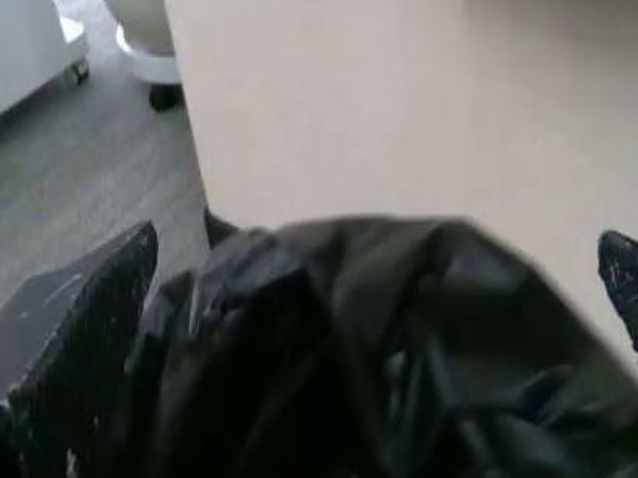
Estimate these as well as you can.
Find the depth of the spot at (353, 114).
In this image, the depth of the spot at (353, 114) is roughly 54.1 centimetres.
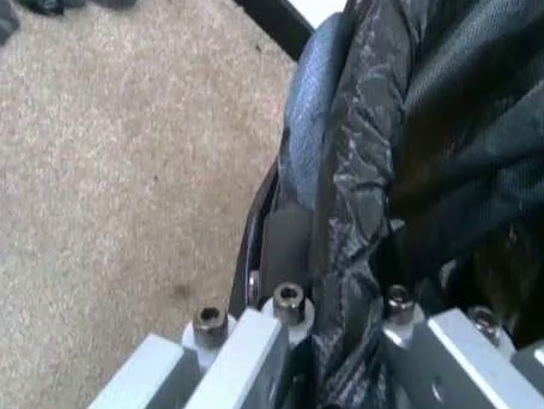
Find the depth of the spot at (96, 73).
In this image, the depth of the spot at (96, 73) is roughly 40.4 centimetres.
